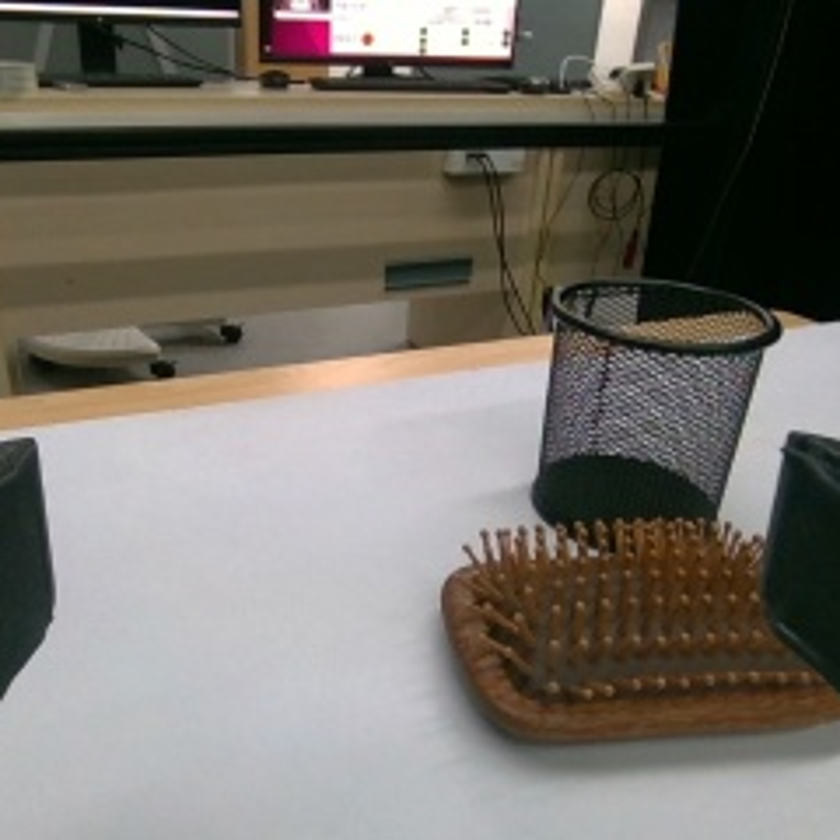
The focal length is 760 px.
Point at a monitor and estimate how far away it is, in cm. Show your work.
Pixel: (379, 36)
Edges: (260, 38), (512, 38)
Size in the image = 512 - 260 = 252 px
Actual size ≈ 59.7 cm
Distance = focal length · actual size / size in the image = 760 · 59.7 / 252 = 180.0 cm
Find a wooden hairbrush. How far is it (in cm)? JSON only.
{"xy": [617, 645], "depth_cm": 24.3}
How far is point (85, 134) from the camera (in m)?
1.015
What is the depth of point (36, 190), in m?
1.313
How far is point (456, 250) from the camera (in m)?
1.648
